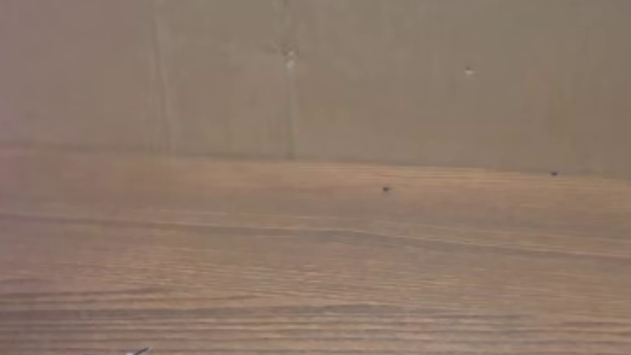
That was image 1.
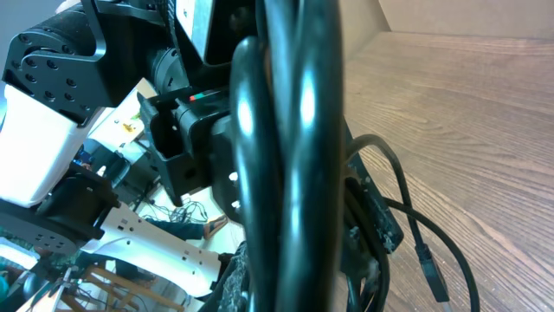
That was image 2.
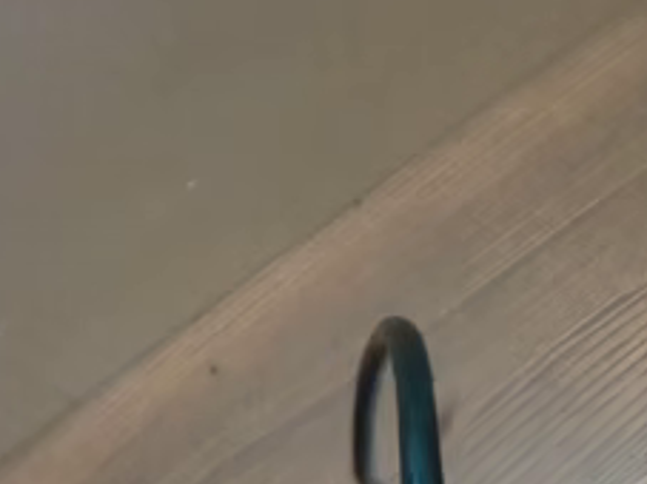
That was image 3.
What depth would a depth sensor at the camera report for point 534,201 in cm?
73.2cm

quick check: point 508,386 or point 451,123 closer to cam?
point 508,386

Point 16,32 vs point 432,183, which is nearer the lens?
point 16,32

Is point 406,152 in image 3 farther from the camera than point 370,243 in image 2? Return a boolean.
true

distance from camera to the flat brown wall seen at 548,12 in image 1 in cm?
53.3cm

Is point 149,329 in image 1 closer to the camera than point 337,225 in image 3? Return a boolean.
true

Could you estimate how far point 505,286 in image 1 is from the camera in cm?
41.7cm

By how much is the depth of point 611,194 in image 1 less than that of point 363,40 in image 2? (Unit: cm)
47.8cm

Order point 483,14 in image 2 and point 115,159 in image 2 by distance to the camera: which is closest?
point 483,14 in image 2

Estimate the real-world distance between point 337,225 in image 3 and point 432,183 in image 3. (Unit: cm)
9.0cm

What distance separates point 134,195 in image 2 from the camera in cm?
377.5cm

